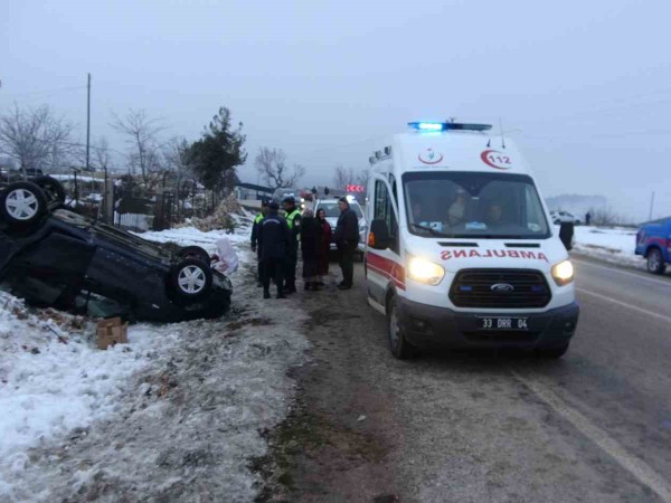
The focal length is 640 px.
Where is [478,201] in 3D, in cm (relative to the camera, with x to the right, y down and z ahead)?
(173, -60, 768)

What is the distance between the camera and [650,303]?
1254cm

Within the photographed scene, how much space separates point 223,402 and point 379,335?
351cm

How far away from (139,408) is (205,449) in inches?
63.3

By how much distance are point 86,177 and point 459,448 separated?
31.3 meters

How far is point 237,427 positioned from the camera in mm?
5215

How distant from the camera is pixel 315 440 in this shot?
5.16m

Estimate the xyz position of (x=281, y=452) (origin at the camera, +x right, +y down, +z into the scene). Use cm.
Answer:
(-41, 152, 489)

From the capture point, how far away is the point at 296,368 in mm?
7167

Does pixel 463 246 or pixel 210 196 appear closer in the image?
pixel 463 246

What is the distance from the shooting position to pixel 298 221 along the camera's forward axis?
521 inches

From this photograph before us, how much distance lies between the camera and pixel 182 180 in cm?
3722

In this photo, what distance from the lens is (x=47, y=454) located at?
5.11 metres

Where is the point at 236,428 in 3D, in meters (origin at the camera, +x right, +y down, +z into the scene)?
(-0.79, 1.42, 5.19)

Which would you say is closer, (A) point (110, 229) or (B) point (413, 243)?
(B) point (413, 243)

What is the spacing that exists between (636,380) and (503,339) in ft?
5.24

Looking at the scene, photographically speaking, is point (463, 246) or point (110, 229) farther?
point (110, 229)

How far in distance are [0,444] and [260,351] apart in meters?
3.01

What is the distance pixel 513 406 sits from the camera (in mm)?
5984

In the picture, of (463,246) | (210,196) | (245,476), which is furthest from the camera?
(210,196)

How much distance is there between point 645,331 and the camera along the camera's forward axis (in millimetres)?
9500

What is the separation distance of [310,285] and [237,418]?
24.3 ft

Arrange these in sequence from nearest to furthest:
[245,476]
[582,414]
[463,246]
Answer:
[245,476], [582,414], [463,246]
